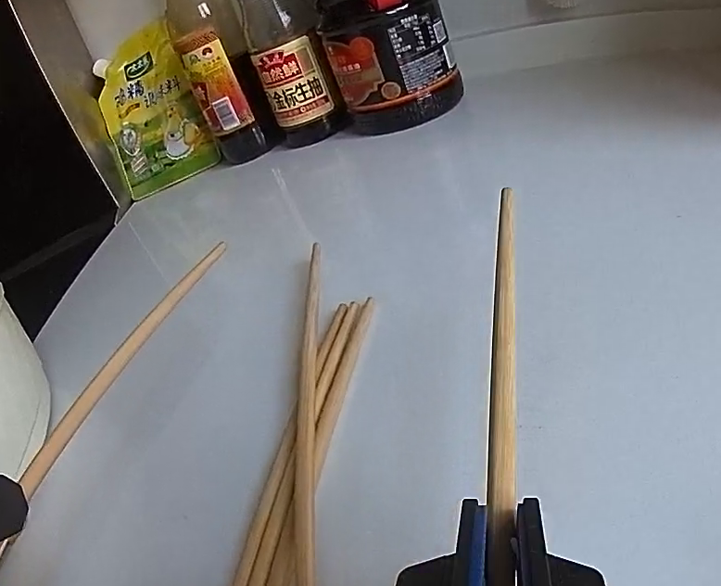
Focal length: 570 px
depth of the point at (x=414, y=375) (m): 0.236
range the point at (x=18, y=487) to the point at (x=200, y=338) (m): 0.178
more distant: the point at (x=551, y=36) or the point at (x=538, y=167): point at (x=551, y=36)
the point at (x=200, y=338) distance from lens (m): 0.328
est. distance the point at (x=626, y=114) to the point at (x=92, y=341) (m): 0.416
